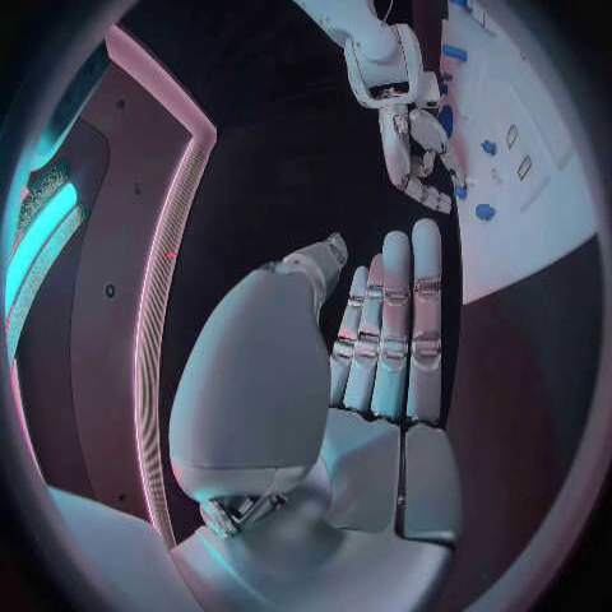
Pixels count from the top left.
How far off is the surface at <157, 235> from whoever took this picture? Maybe 40.9in.
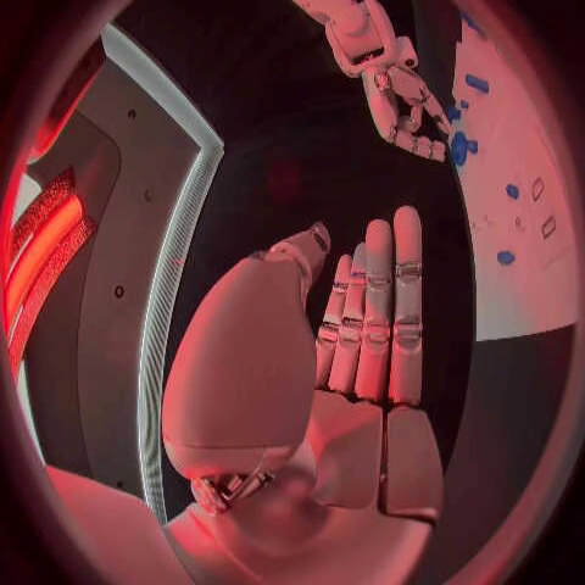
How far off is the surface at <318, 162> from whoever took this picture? Maybe 32.9in.
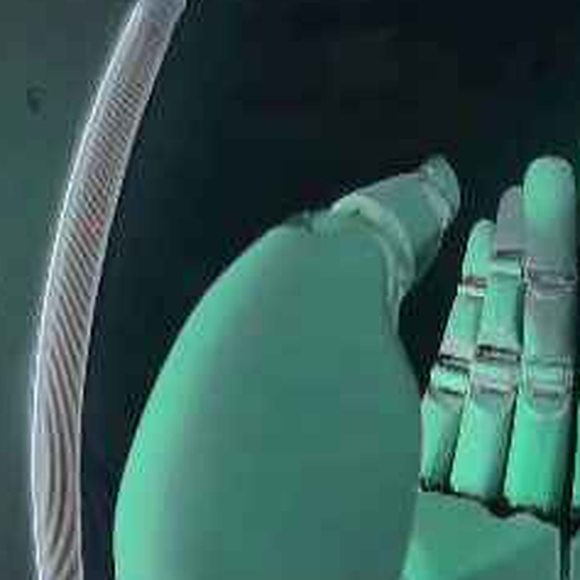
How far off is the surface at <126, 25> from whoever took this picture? Maybe 62.3in.
